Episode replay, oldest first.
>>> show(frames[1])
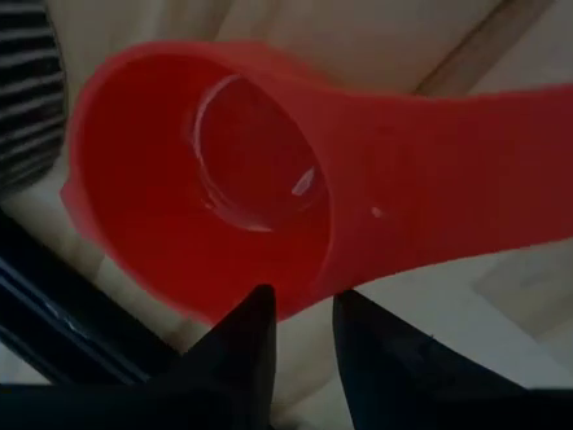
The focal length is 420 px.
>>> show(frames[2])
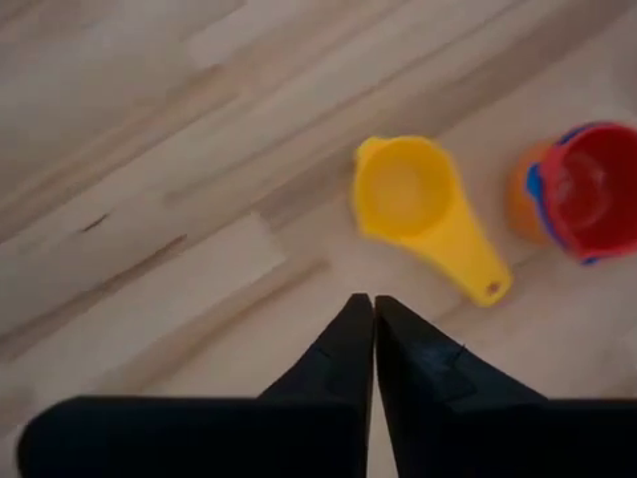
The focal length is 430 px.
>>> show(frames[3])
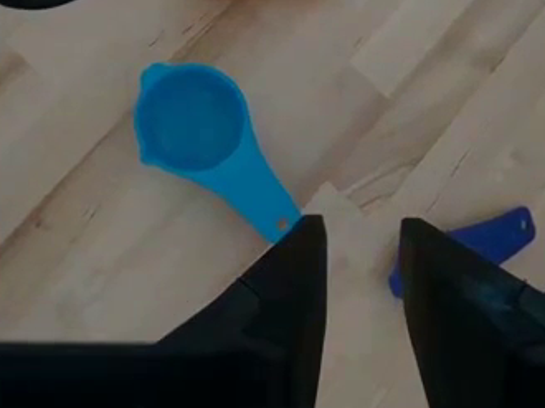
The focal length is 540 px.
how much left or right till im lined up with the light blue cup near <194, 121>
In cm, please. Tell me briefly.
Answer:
Roughly 9.8 cm left for the light blue cup near <194, 121>.
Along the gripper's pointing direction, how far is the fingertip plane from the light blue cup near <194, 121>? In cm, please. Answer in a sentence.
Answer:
The light blue cup near <194, 121> is 25.2 cm ahead.
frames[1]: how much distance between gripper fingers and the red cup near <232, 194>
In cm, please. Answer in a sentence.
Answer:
The red cup near <232, 194> is 5.6 cm away.
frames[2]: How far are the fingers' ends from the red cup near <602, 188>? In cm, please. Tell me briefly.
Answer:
24.7 cm from the fingertips.
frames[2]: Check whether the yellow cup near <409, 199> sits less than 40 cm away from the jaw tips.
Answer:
yes
